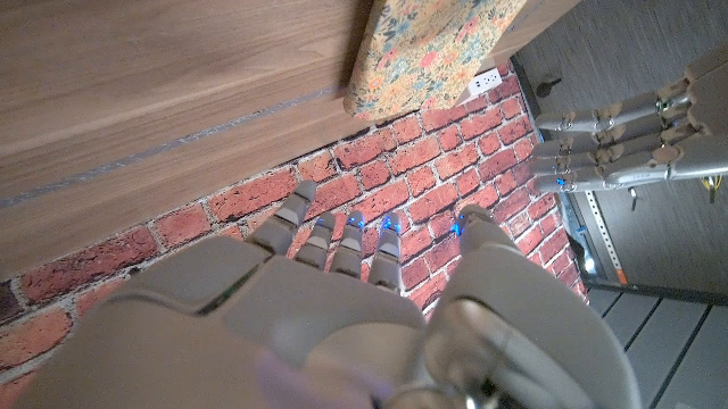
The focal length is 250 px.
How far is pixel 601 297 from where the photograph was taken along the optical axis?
182.0 centimetres

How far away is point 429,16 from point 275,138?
0.28 metres

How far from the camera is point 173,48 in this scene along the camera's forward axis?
17.8 centimetres

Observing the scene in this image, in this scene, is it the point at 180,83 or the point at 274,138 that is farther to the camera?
the point at 274,138

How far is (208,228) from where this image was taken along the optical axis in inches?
20.50

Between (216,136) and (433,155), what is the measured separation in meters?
0.57

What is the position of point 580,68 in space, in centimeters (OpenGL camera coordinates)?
(122.6, 77.4, -146.2)

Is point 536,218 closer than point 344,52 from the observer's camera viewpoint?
No

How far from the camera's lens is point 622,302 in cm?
169.9

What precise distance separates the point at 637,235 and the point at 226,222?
7.417 feet

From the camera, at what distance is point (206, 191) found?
49.9 cm

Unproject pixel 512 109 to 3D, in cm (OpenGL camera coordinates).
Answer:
(49.6, 33.1, -87.3)

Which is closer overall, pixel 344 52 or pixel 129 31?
pixel 129 31

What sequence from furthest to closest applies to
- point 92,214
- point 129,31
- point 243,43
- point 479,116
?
point 479,116, point 92,214, point 243,43, point 129,31

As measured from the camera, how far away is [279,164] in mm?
563

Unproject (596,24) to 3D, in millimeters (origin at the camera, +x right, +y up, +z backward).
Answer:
(1203, 922, -1334)

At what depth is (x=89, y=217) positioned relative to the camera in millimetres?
351

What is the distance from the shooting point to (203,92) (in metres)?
0.23

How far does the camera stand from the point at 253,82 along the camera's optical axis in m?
0.26

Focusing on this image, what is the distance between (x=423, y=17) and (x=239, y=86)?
0.627ft

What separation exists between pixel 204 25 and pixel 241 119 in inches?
5.73

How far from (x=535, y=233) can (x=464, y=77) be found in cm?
68.9

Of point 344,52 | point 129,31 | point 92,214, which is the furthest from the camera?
point 92,214
